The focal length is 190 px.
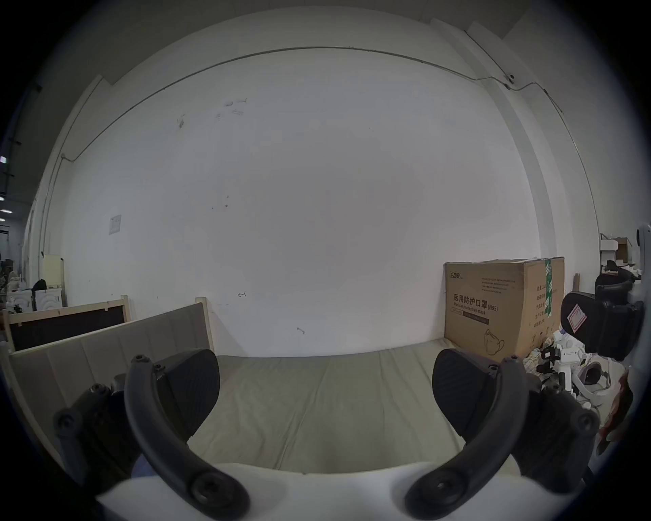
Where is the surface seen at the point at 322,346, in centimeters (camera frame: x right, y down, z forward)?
(-1.6, 49.7, 105.2)

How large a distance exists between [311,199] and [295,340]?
0.818 meters

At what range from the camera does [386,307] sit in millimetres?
1066

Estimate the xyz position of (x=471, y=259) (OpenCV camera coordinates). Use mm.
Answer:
(1000, -10, 1081)

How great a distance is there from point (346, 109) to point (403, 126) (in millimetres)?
425

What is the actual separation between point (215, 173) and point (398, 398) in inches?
61.66

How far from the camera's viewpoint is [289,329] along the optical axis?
1052mm

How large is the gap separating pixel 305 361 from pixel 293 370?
10.5cm

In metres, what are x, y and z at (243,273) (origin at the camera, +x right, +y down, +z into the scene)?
(-0.477, 0.072, 1.054)

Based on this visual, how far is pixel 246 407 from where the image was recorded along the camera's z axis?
1.838 ft

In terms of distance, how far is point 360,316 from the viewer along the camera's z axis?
1.062 m

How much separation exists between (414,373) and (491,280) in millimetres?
566

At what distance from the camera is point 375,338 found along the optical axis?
3.476ft

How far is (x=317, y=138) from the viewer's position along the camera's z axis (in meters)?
1.075

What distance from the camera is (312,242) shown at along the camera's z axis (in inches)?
41.89

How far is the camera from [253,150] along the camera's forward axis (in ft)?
3.503

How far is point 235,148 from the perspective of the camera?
1.066 m

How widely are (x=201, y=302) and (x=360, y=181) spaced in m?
1.207
